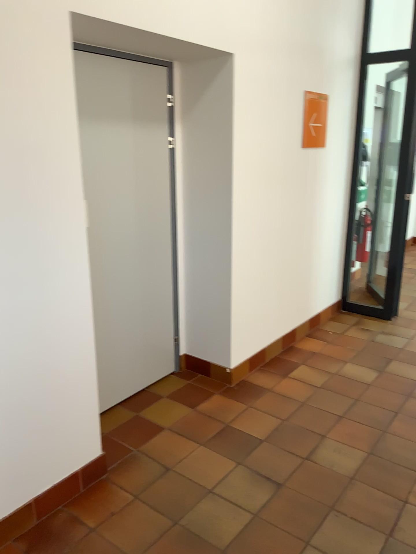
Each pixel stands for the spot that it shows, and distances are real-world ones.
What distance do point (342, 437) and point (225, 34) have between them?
2.37 meters

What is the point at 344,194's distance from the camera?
4.39 metres

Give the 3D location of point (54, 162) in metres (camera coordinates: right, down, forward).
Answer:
(-0.61, -0.44, 1.84)

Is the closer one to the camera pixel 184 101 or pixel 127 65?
pixel 127 65

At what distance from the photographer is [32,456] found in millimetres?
1991

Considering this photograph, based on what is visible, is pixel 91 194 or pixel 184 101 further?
pixel 184 101

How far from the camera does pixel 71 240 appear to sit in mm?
1966

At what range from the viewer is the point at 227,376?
3221 millimetres

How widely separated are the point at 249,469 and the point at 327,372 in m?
1.24

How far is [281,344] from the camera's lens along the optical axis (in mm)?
3768

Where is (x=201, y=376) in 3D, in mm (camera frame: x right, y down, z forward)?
(-40, 750, 3258)

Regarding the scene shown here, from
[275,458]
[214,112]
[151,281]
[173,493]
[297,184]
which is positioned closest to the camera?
[173,493]

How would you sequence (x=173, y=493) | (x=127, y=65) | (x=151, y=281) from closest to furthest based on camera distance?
(x=173, y=493) < (x=127, y=65) < (x=151, y=281)

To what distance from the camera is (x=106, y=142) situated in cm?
257

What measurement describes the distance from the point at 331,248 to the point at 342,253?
196 mm

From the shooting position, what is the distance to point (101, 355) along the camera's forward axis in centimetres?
280

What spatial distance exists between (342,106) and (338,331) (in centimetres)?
201

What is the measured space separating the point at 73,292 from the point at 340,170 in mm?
3070

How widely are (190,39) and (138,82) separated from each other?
0.45 meters

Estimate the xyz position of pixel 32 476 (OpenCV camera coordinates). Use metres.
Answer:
(-0.76, 0.90, 2.01)

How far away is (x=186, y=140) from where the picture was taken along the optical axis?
2.92m

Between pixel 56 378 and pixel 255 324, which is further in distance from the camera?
pixel 255 324

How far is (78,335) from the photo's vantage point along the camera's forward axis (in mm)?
2096
